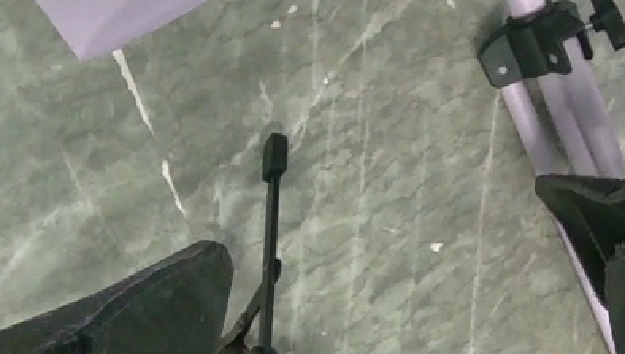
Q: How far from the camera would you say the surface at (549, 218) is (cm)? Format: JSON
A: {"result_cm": 39.3}
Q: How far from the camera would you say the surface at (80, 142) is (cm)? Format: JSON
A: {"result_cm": 31.7}
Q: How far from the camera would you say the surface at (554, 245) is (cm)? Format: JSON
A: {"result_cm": 39.7}
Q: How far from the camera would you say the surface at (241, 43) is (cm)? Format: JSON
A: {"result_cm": 32.8}
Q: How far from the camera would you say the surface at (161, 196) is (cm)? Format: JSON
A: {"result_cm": 33.0}
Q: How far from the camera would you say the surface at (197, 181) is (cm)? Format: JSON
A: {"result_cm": 33.3}
